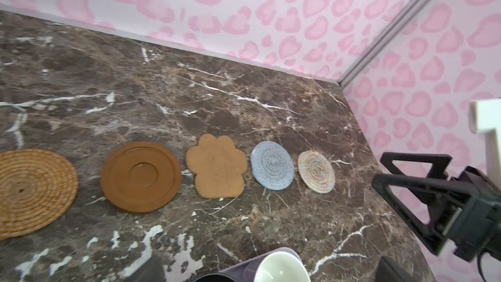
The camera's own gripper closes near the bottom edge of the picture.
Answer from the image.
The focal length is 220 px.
Quick one: fingertip distance to the rattan coaster located at (14, 193)?
A) 0.091 m
B) 0.178 m
C) 0.350 m
-> C
How should I move, left or right, to get my gripper in line with the cream coaster located at (316, 171)?
A) left
B) right
-> B
Question for the scene: gripper goes 0.2 m ahead in its facing direction — is the cream coaster located at (316, 171) still beyond it?
A) Yes
B) No
-> A
